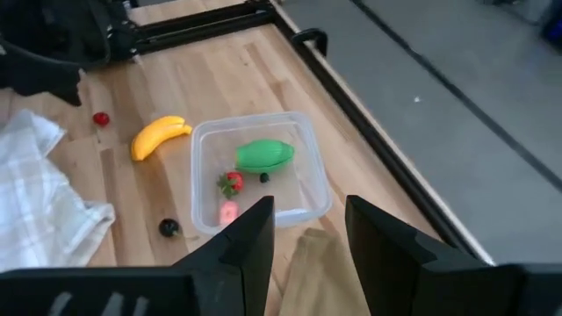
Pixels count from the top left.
- A hand reaching in from which edge of the photo is less likely to knock the dark berry, left or right?
A) left B) right
- B) right
- Once the photo is flipped left to right, which side of the frame holds the dark berry, right or left?
A) right B) left
- A) right
